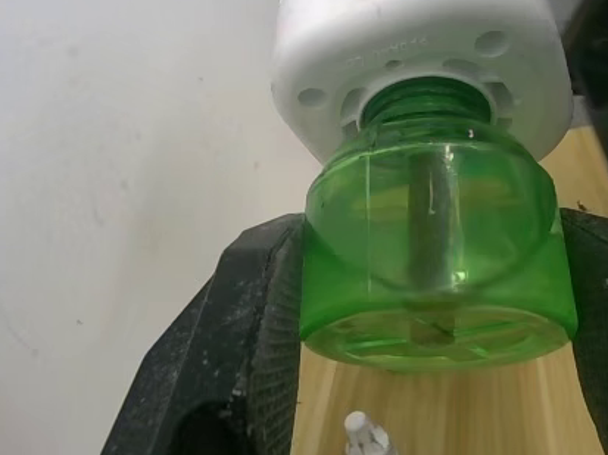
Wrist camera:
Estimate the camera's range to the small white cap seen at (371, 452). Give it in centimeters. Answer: It's about 34.0 centimeters away.
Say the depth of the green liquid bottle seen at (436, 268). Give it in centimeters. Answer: Approximately 8.0 centimeters.
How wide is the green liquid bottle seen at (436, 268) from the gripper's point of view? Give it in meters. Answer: It measures about 0.039 meters.
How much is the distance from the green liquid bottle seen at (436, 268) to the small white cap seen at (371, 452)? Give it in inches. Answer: About 11.8 inches, straight-line.
